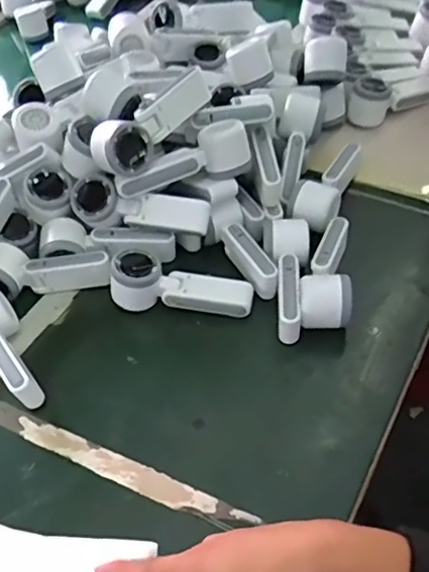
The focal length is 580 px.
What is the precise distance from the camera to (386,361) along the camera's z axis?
0.627m

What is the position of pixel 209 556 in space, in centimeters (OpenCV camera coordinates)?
(-0.3, 18.0, 36.0)

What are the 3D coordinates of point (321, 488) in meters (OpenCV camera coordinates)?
(0.101, 0.192, 0.522)

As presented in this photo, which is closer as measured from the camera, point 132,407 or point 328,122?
point 132,407

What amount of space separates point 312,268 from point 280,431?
0.685 ft

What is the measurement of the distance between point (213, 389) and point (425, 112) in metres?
0.610

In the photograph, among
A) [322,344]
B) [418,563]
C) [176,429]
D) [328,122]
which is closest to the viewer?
[418,563]

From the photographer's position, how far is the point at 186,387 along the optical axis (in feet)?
2.036

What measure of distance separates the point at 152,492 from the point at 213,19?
77.3cm

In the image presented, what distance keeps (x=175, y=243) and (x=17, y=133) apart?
237 mm

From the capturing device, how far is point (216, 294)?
68.3 cm

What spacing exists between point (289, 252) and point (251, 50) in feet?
1.086

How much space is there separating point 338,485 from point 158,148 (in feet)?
1.505

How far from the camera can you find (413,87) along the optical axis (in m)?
1.028

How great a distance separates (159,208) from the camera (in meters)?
0.736

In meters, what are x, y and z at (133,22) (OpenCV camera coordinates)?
(-0.119, -0.375, 0.933)

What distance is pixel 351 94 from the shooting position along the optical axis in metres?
0.940

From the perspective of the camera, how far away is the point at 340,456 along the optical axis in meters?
0.541

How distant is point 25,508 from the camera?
522mm

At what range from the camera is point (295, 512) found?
0.511 m

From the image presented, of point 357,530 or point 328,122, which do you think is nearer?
point 357,530

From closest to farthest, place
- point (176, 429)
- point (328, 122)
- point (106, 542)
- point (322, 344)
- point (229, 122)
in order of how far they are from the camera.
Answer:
1. point (106, 542)
2. point (176, 429)
3. point (322, 344)
4. point (229, 122)
5. point (328, 122)

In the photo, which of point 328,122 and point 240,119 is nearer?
point 240,119
